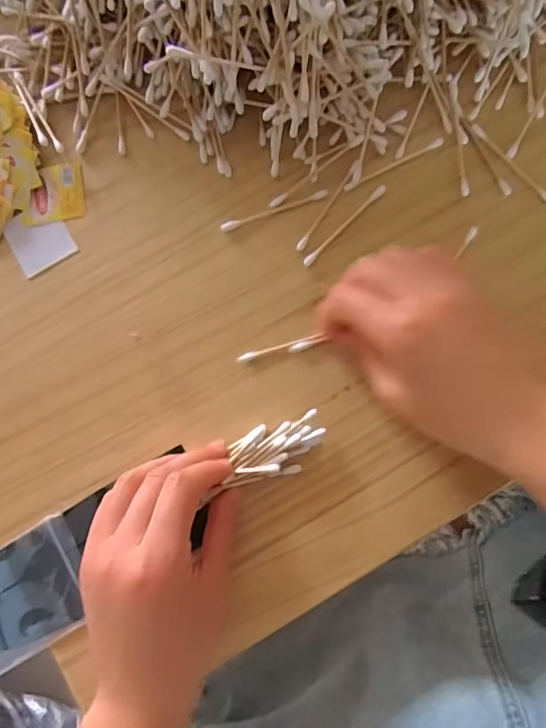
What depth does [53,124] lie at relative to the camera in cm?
34.6

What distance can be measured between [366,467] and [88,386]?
18.3cm

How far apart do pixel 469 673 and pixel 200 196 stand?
14.14 inches

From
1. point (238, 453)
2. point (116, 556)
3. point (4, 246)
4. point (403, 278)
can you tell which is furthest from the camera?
point (4, 246)

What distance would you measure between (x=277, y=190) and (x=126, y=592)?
0.825ft

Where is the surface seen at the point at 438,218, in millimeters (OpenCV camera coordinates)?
(107, -94, 324)

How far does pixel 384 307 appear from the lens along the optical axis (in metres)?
0.25

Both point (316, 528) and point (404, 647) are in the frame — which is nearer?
point (316, 528)

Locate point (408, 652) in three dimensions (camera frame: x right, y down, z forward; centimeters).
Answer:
(9.6, 20.4, 35.6)

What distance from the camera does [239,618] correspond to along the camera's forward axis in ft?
0.97

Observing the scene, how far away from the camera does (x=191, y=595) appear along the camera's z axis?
246mm

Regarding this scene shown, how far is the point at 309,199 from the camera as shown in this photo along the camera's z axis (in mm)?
329

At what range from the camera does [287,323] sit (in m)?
0.32

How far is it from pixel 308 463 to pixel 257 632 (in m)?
0.10

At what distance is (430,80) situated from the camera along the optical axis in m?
0.33

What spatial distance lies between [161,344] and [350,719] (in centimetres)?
27.8

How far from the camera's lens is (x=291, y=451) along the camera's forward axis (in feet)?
0.99

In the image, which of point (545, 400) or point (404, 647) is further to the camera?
point (404, 647)

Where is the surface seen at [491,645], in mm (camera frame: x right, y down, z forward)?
(155, 199, 356)

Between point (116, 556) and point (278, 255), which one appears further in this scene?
point (278, 255)

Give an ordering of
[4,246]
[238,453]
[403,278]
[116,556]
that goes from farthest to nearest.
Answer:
[4,246], [238,453], [403,278], [116,556]

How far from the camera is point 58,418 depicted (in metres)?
0.33

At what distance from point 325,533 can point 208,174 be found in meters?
0.24
